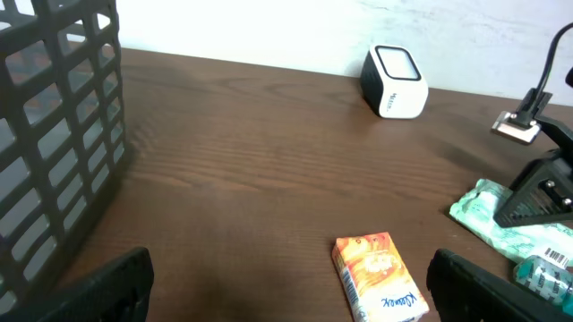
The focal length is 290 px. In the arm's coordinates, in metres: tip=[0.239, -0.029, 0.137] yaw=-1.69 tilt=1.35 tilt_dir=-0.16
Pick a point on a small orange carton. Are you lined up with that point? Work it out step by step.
Small orange carton: at (387, 300)
Spot straight below the gripper: below the picture
Gap right in the picture ≈ 0.102 m
Gap up in the picture ≈ 0.054 m
Picture right, in the arm's axes = (cos(yaw), sin(yaw)) = (cos(-1.69), sin(-1.69)) = (-0.119, -0.993)
Picture up, in the arm's axes = (-sin(yaw), cos(yaw)) = (0.993, -0.119)
Move = gap right · picture right + gap up · picture up = 0.102 · (-0.119, -0.993) + 0.054 · (0.993, -0.119) = (0.041, -0.108) m
Goal = tip + move = (0.239, -0.029) + (0.041, -0.108) = (0.280, -0.137) m
Distance to move = √(0.041² + (-0.108)²) = 0.116 m
Lined up (within 0.02 m)? 0.116 ≥ 0.02, so no
